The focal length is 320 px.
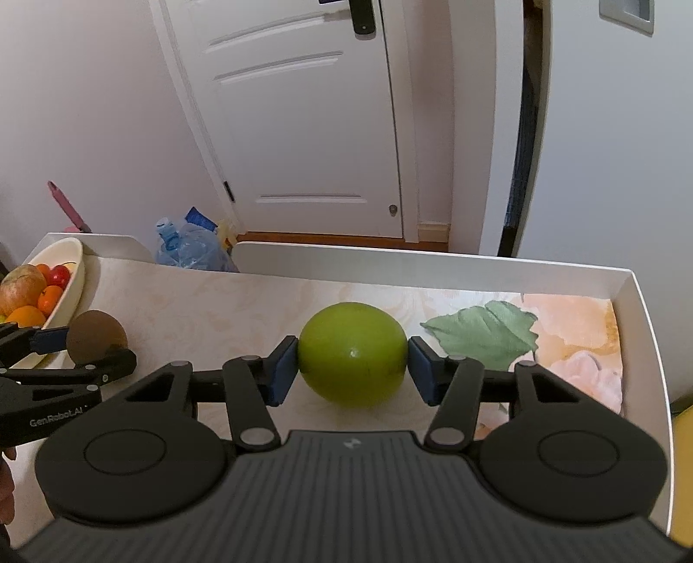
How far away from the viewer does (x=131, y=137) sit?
33.05 inches

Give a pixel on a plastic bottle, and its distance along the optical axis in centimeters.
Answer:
(191, 251), 86.7 centimeters

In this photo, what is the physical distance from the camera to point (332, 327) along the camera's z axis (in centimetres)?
12.0

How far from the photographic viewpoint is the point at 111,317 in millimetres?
185

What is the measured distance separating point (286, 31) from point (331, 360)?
104.0 centimetres

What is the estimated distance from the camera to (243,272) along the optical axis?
23.1cm

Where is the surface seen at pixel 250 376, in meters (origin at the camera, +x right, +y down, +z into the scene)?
(-0.028, 0.030, 0.083)

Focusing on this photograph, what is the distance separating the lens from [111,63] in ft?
2.174

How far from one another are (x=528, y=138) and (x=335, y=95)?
0.895 m

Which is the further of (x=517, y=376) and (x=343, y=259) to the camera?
(x=343, y=259)

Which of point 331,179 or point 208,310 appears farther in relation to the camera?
point 331,179

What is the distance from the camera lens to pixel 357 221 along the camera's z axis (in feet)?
4.316

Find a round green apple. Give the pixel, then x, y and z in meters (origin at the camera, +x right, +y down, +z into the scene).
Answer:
[353,353], at (0.001, 0.030, 0.113)

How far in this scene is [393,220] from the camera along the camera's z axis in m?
1.260

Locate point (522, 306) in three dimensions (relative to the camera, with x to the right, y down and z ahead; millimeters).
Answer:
(102, 22, 173)

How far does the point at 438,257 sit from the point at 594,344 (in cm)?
11.0

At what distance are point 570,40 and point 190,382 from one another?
24.3cm

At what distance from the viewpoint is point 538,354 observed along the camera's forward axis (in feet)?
0.513

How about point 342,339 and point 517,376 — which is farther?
point 342,339

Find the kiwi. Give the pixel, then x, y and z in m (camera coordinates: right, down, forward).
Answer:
[96,336], at (-0.175, 0.046, 0.168)
